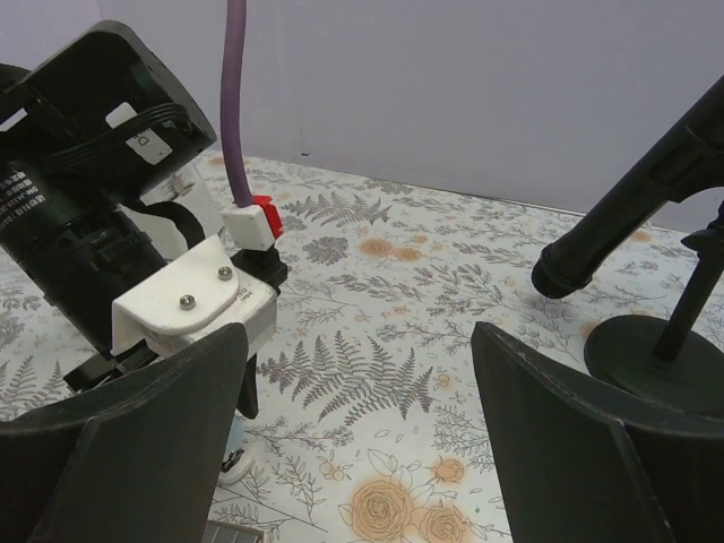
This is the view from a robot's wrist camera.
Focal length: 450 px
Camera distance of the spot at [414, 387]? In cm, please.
about 37.2 centimeters
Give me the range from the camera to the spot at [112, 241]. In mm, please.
about 215 millimeters
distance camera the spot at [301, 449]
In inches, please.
about 12.9 inches
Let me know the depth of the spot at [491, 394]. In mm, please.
about 128 millimeters
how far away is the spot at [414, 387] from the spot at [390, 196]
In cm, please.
about 34.9 centimeters
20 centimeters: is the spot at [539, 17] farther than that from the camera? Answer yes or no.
yes
